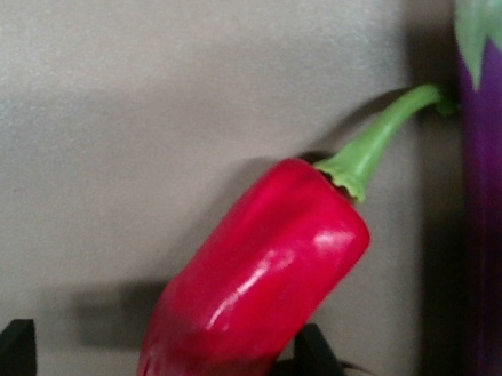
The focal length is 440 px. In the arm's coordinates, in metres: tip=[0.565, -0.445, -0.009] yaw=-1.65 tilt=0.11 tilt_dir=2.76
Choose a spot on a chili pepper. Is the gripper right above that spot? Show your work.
Chili pepper: pixel (293, 236)
Spot straight below the gripper: (165, 348)
Error right in the image ≈ 0.038 m
Error up in the image ≈ 0.056 m
Image right, in the arm's axes = (cos(yaw), sin(yaw)) = (cos(-1.65), sin(-1.65)) = (-0.079, -0.997)
Image up, in the arm's axes = (-sin(yaw), cos(yaw)) = (0.997, -0.079)
Move = error right × image right + error up × image up = 0.038 × (-0.079, -0.997) + 0.056 × (0.997, -0.079) = (0.053, -0.042) m
Goal = tip + move = (0.565, -0.445) + (0.053, -0.042) = (0.618, -0.487) m
Length of the move = √(0.053² + (-0.042)²) = 0.068 m
Lined up (within 0.02 m)? 0.068 ≥ 0.02, so no
